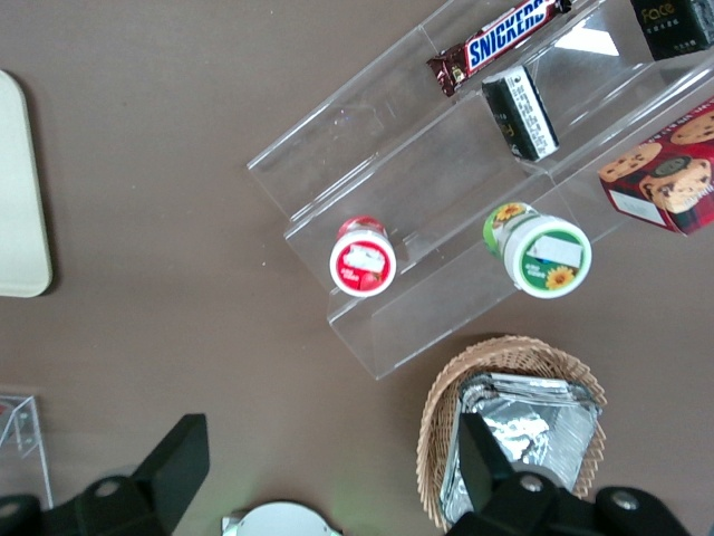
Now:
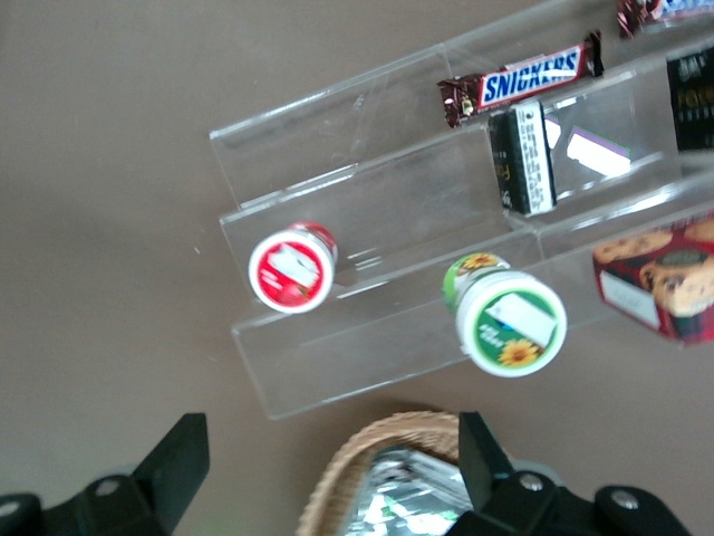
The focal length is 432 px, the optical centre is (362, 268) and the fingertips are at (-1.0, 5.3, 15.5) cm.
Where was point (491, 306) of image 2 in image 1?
[530, 249]
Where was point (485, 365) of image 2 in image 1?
[537, 293]
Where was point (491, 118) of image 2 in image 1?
[484, 86]
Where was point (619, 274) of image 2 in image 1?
[624, 190]
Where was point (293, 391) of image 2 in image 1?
[387, 353]
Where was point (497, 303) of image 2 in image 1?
[533, 246]
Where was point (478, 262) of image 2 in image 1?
[507, 213]
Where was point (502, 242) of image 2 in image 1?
[522, 189]
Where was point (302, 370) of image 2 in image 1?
[390, 335]
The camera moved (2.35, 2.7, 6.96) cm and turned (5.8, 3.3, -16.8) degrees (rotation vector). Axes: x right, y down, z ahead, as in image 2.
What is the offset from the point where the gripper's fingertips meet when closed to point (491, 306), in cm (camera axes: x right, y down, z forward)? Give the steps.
Same point in image 1: (530, 249)
Lens distortion: small
Without the rotation = (530, 249) rotated by (-5.8, -3.3, 16.8) degrees = (495, 337)
Disparity in y = 337 - 306 = 31 px
Pixels from centre = 337 - 268 = 69 px
Depth = (focal length * move down - pixels from centre * move ahead) / disparity = (432 * 2.7 - 69 * 6.96) / 31 = (1166.4 - 480.24) / 31 = 686.16 / 31 = 22.1 cm
Right of the camera = (x - centre x) * depth / focal length = (491 - 362) * 22.1 / 432 = 6.6 cm
Down from the camera = (y - centre y) * depth / focal length = (306 - 268) * 22.1 / 432 = 1.9 cm
From the fingertips = (right, down, depth) - fingertips = (6.6, 1.9, 22.1) - (-1.0, 5.3, 15.5) = (7.6, -3.4, 6.6) cm
If I closed now, would that point be between the fingertips? no
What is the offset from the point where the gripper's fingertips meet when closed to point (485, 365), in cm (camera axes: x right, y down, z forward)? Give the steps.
Same point in image 1: (537, 293)
Lens distortion: small
Without the rotation = (537, 293) rotated by (-5.8, -3.3, 16.8) degrees = (491, 382)
Disparity in y = 382 - 365 = 17 px
Pixels from centre = 382 - 268 = 114 px
Depth = (focal length * move down - pixels from centre * move ahead) / disparity = (432 * 2.7 - 114 * 6.96) / 17 = (1166.4 - 793.44) / 17 = 372.96 / 17 = 21.9 cm
Right of the camera = (x - centre x) * depth / focal length = (485 - 362) * 21.9 / 432 = 6.2 cm
Down from the camera = (y - centre y) * depth / focal length = (365 - 268) * 21.9 / 432 = 4.9 cm
From the fingertips = (right, down, depth) - fingertips = (6.2, 4.9, 21.9) - (-1.0, 5.3, 15.5) = (7.2, -0.4, 6.4) cm
If I closed now, would that point be between the fingertips? no
